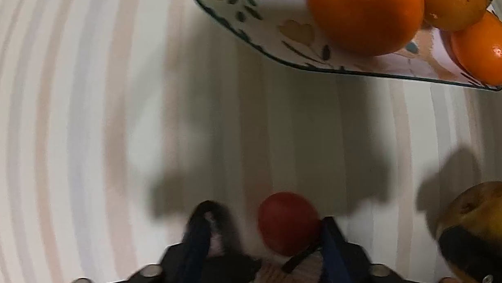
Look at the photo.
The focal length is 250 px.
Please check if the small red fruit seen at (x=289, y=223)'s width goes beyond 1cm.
yes
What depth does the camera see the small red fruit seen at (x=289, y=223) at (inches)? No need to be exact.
It's 5in away.
